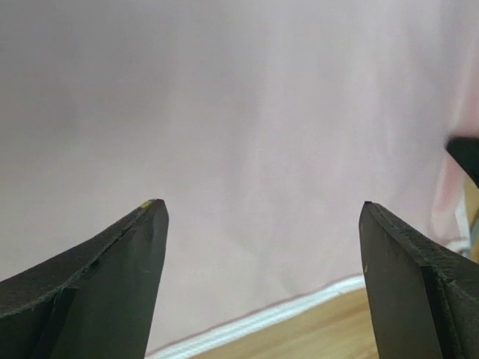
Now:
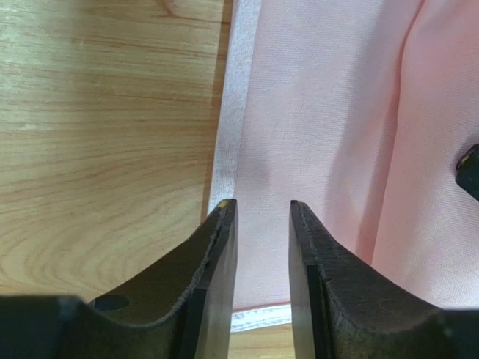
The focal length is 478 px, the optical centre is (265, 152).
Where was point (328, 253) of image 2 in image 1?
on the gripper
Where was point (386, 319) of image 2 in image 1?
on the gripper
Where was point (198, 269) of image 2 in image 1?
on the gripper
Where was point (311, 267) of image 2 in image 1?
on the gripper
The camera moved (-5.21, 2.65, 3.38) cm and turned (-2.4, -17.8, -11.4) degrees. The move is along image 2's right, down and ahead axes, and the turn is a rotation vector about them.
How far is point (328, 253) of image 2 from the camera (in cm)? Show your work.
In image 1: it moves with the camera, so can't triangulate
Estimated depth ≈ 10.1 cm
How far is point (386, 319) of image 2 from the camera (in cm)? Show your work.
In image 1: it moves with the camera, so can't triangulate
Estimated depth ≈ 6.7 cm
